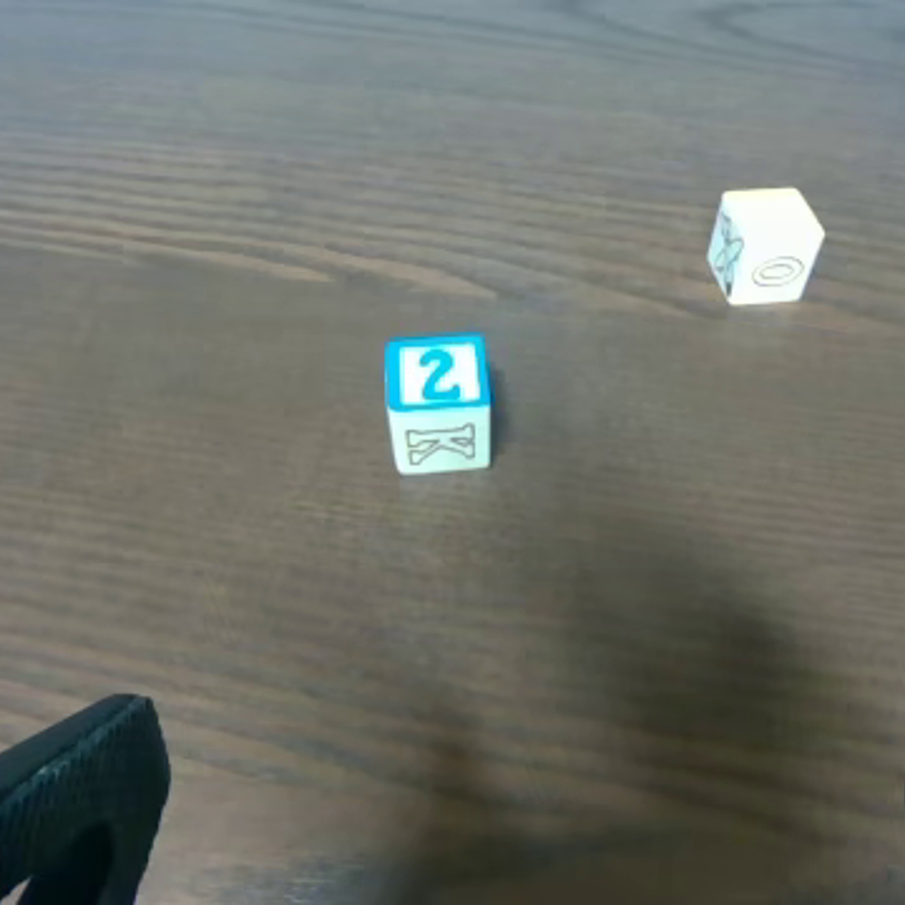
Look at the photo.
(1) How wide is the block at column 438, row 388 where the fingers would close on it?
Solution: The block at column 438, row 388: about 2.9 cm.
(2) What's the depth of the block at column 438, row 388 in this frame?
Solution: The depth is 23.7 cm.
